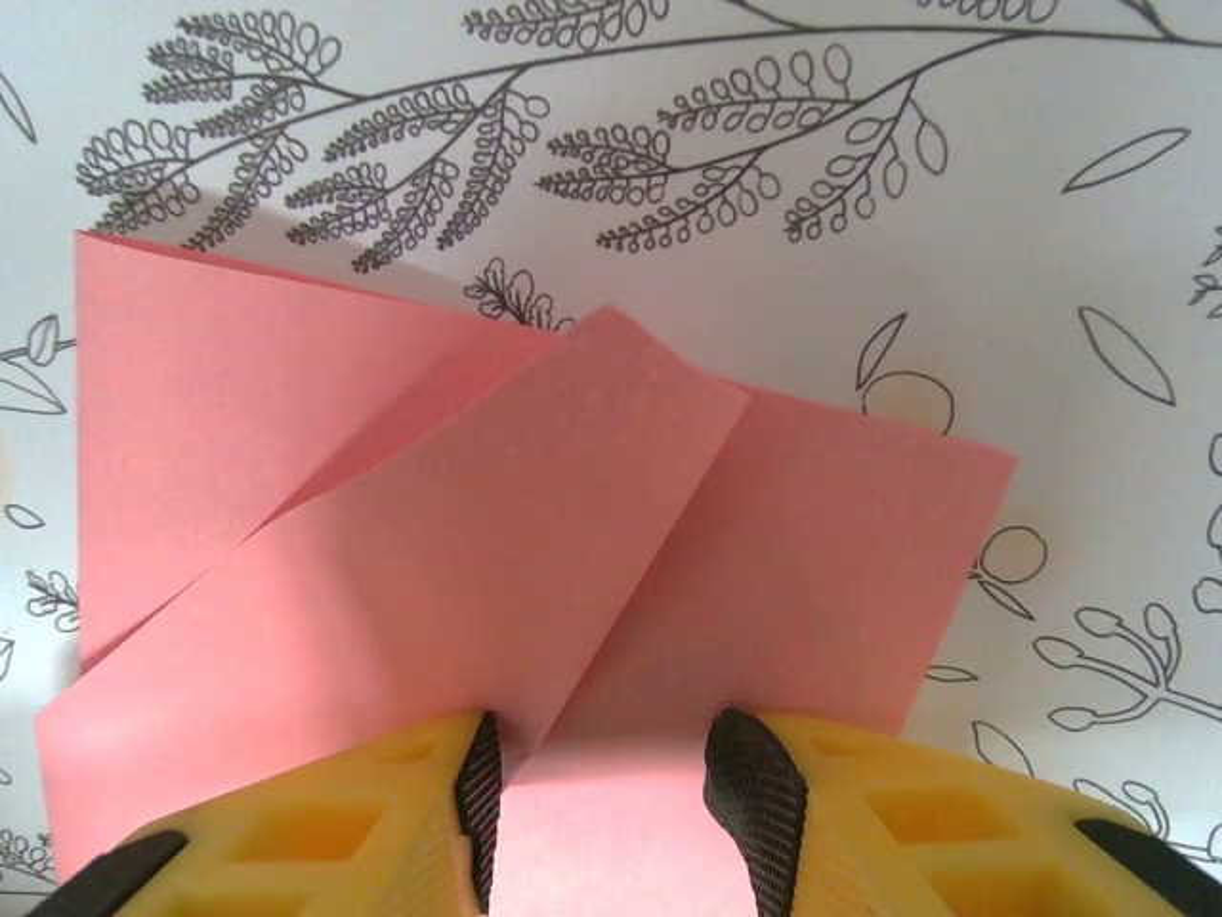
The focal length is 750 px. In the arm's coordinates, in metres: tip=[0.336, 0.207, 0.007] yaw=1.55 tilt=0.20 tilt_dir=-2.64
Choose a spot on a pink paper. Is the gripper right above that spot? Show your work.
Pink paper: pixel (461, 577)
Where the gripper would land: (626, 742)
Error right in the image ≈ -0.018 m
Error up in the image ≈ 0.024 m
Image right, in the arm's axes = (cos(yaw), sin(yaw)) = (cos(1.55), sin(1.55)) = (0.021, 1.000)
Image up, in the arm's axes = (-sin(yaw), cos(yaw)) = (-1.000, 0.021)
Move = error right × image right + error up × image up = -0.018 × (0.021, 1.000) + 0.024 × (-1.000, 0.021) = (-0.024, -0.017) m
Target = tip + move = (0.336, 0.207) + (-0.024, -0.017) = (0.312, 0.190) m
Distance to move = √((-0.024)² + (-0.017)²) = 0.029 m
Lined up (within 0.02 m)? 0.029 ≥ 0.02, so no
